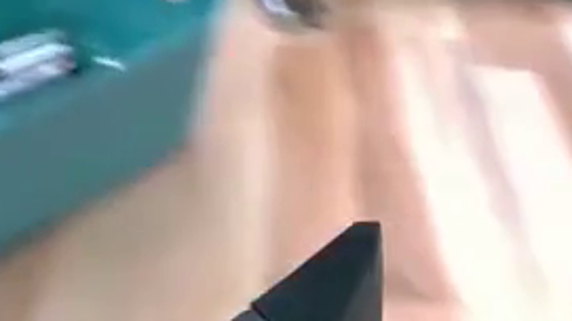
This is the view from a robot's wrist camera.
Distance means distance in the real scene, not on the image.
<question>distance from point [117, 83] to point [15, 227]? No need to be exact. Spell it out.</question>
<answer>sixty-nine millimetres</answer>
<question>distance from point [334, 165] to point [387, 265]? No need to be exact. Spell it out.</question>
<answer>sixty-seven millimetres</answer>
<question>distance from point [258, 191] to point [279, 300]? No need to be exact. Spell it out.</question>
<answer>two hundred sixty-one millimetres</answer>
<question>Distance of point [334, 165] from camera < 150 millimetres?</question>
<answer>no</answer>
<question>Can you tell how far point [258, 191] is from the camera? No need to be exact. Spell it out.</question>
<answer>three hundred thirty-nine millimetres</answer>
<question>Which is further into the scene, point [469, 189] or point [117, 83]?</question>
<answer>point [469, 189]</answer>
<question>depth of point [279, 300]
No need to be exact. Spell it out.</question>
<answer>seventy-nine millimetres</answer>
